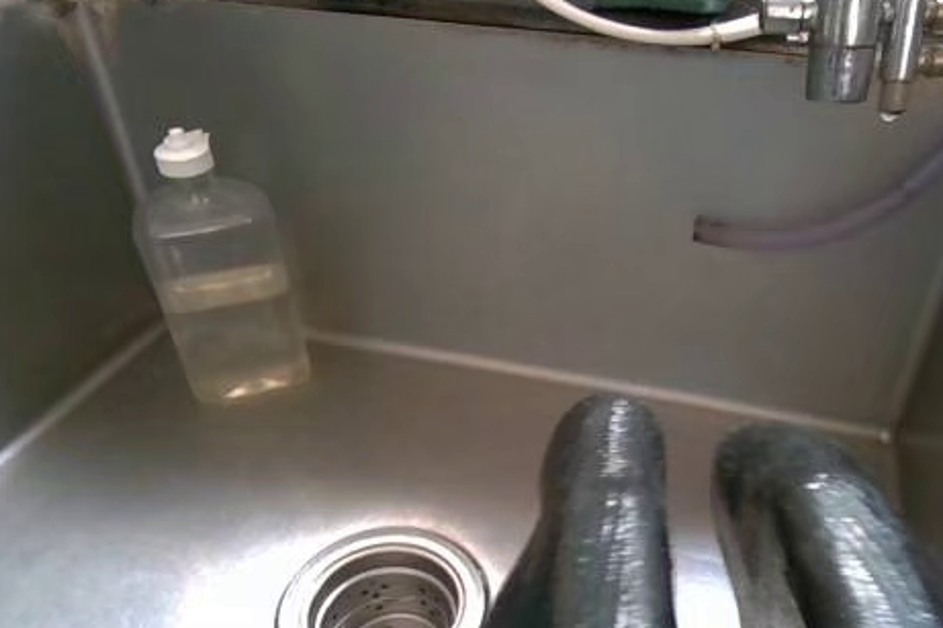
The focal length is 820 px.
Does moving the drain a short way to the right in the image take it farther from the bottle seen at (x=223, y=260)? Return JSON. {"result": "yes"}
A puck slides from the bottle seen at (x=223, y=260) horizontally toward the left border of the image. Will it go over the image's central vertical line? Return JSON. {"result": "no"}
